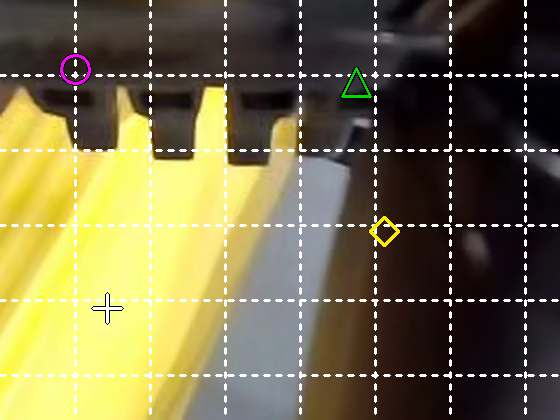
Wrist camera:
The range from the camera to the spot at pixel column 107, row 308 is 24.3 cm.
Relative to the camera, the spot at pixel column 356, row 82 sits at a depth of 7.5 cm.
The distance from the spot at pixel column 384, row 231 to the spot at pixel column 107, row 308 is 19.8 cm.
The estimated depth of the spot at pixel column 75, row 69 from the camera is 7.1 cm.
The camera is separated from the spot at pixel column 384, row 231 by 6.5 cm.
